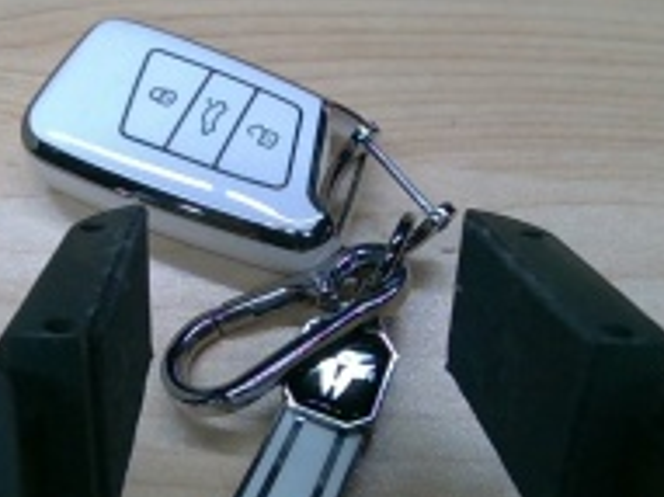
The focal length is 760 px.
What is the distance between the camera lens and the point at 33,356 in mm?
70

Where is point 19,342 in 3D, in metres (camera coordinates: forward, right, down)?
(0.069, -0.030, 0.009)

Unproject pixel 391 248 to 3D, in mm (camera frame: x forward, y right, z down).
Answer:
(144, 11, 0)

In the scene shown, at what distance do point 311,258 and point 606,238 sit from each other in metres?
0.06

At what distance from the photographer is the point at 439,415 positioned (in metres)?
0.13

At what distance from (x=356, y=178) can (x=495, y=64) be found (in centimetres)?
4.4

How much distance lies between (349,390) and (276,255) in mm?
27

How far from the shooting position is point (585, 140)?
0.16 m

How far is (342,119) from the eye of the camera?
157 mm

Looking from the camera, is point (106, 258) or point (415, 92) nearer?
point (106, 258)

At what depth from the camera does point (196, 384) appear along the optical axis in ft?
0.44

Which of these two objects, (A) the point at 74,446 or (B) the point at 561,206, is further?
(B) the point at 561,206

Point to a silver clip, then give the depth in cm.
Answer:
(272,331), 13.9 cm

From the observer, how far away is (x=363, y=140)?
15.3cm

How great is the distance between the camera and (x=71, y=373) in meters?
0.07

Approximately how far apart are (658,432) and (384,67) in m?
0.11

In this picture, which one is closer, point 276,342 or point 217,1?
point 276,342

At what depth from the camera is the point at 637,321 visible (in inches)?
3.05

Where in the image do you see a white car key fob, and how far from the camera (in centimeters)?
(192, 158), 13.6 centimeters
